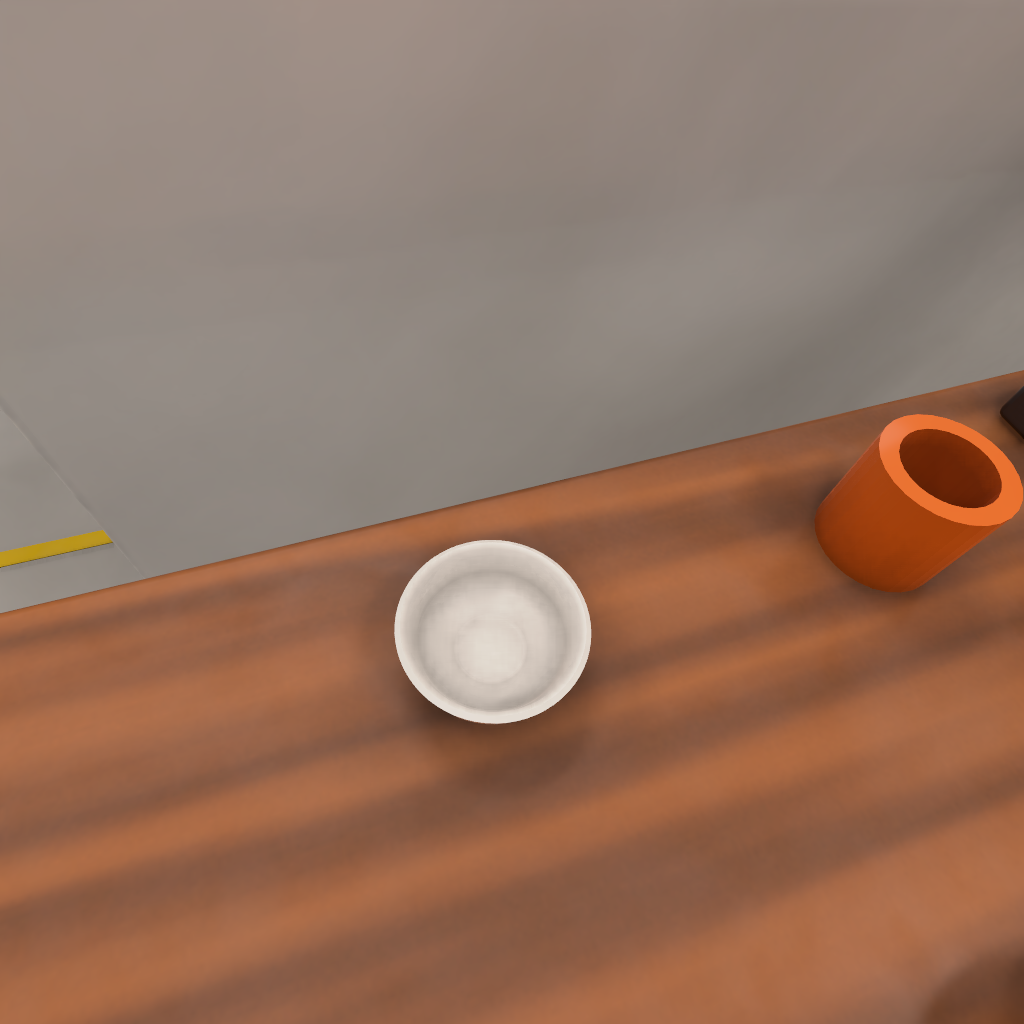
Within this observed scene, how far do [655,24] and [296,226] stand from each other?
19.9 cm

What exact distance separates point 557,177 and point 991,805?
1.144ft

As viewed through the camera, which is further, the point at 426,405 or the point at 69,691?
the point at 426,405

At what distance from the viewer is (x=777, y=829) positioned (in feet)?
0.740

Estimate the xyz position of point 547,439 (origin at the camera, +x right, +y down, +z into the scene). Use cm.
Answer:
(3.0, -6.2, 54.7)

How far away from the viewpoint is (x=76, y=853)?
8.05 inches

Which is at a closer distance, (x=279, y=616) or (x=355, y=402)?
(x=279, y=616)

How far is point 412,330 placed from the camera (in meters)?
0.403

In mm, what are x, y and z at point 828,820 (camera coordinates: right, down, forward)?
(113, 110, 229)

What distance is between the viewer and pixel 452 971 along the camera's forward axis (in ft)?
0.641

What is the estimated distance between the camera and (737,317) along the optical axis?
50.0cm

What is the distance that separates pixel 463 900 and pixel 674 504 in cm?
18.5

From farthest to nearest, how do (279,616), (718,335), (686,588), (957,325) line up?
(957,325)
(718,335)
(686,588)
(279,616)

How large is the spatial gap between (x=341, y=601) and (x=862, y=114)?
1.352ft

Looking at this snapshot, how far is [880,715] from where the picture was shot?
252 mm

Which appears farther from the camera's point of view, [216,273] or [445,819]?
[216,273]

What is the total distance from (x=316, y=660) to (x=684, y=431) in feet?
1.500

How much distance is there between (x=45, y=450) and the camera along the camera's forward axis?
385mm

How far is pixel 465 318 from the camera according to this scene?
40.9 cm

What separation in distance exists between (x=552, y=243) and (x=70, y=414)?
29.9 centimetres

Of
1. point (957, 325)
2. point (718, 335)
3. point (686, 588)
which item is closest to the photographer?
point (686, 588)

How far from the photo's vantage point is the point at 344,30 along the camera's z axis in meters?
0.264

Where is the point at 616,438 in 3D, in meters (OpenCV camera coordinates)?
(0.095, -0.067, 0.581)
